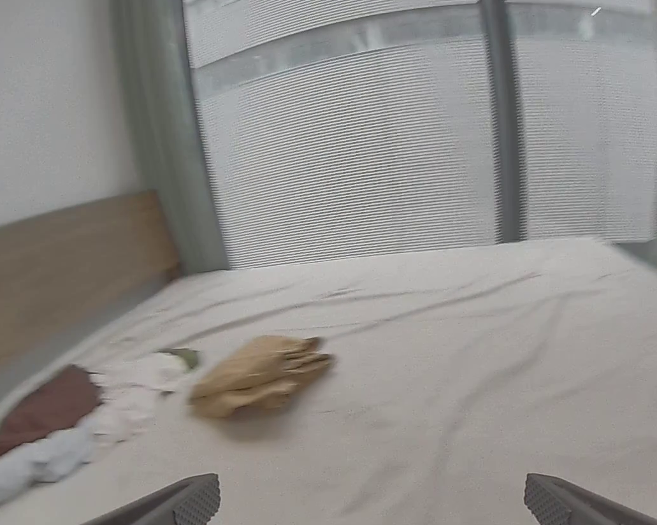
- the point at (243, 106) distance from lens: 1.5 m.
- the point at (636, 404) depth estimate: 0.3 m.
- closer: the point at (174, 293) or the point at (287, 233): The point at (174, 293).
